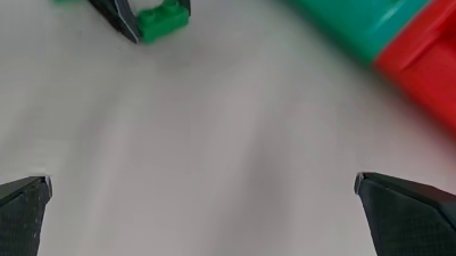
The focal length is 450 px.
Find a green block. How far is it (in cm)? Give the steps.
Location: (166, 18)
Endpoints: (156, 7), (169, 34)
Apparent size = √((169 - 156)² + (34 - 7)²) = 30 px
True size ≈ 1.7 cm
Distance from the camera = focal length × true size / apparent size = 450 × 1.7 / 30 = 25.5 cm
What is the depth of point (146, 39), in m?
0.262
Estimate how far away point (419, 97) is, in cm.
22.8
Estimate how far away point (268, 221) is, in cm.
20.1
